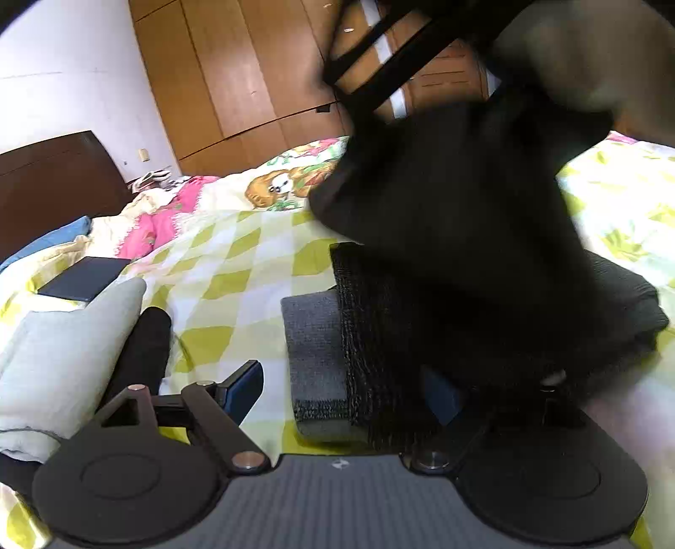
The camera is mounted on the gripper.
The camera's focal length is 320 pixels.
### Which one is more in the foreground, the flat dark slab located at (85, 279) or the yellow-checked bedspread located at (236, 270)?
yellow-checked bedspread

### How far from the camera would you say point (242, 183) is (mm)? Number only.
823

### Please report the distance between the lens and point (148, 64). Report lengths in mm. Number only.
1551

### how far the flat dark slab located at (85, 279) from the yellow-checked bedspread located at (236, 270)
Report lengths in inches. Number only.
17.5

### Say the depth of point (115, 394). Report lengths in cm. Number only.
17.9

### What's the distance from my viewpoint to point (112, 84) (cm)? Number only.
123.3

